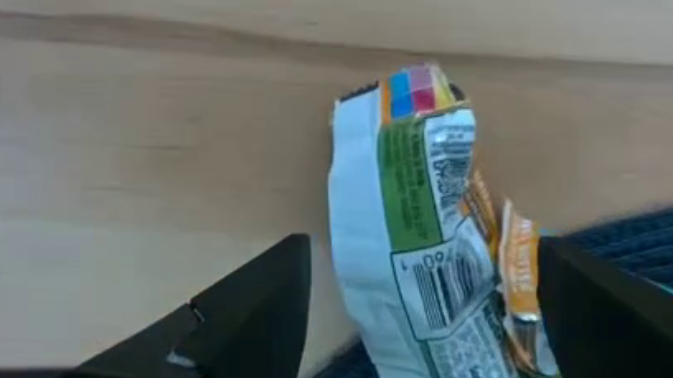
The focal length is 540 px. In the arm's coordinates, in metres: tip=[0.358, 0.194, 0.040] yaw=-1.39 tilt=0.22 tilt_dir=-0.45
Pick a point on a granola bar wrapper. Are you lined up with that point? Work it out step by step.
Granola bar wrapper: at (421, 259)
Where the gripper would land: (425, 258)
Offset right in the image: about -0.001 m
Offset up in the image: about 0.000 m
Image right, in the arm's axes = (cos(yaw), sin(yaw)) = (cos(-1.39), sin(-1.39)) = (0.180, -0.984)
Image up, in the arm's axes = (-sin(yaw), cos(yaw)) = (0.984, 0.180)
Move = offset right * image right + offset up * image up = -0.001 * (0.180, -0.984) + 0.000 * (0.984, 0.180) = (0.000, 0.001) m
New position = tip + move = (0.358, 0.194) + (0.000, 0.001) = (0.358, 0.195) m
Distance to move = sqrt(0.000^2 + 0.001^2) = 0.001 m
Lined up (within 0.02 m)? 0.001 < 0.02, so yes
